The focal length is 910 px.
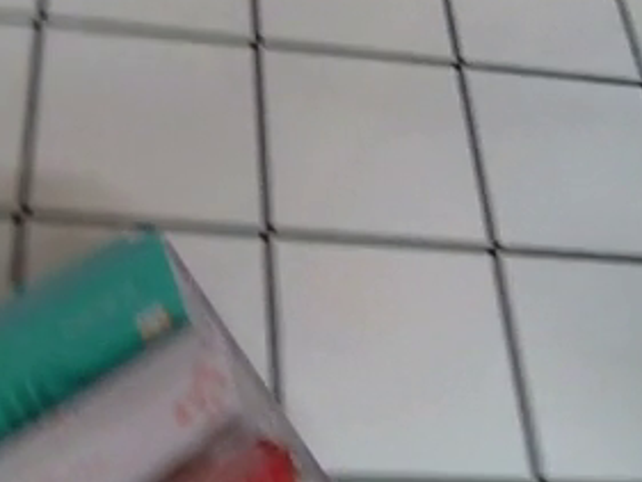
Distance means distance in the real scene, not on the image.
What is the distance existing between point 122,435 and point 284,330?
0.348 ft

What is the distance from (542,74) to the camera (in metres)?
0.458

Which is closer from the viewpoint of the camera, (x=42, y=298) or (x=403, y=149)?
(x=42, y=298)

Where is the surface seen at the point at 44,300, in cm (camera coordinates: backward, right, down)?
(-26.0, -8.2, 1.8)

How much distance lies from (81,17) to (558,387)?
0.844 ft

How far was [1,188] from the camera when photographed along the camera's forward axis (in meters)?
0.345

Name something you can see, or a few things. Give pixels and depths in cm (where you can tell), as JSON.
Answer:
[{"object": "clear sleeve", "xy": [147, 455]}, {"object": "teal-green card", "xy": [37, 359], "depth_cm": 25.6}]

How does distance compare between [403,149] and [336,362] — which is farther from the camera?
[403,149]

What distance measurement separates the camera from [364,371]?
0.355 metres

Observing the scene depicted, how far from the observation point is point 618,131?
0.454 m

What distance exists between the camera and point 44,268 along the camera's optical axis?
335 millimetres

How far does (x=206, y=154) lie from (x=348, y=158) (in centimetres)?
6.3

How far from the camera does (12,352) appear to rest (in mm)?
252

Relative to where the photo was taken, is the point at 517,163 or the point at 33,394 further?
the point at 517,163

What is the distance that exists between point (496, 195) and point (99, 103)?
0.179m

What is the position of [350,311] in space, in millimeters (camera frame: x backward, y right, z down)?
(-366, 11, 28)

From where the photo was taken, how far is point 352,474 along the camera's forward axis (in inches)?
13.15

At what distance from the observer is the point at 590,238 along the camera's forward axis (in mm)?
417
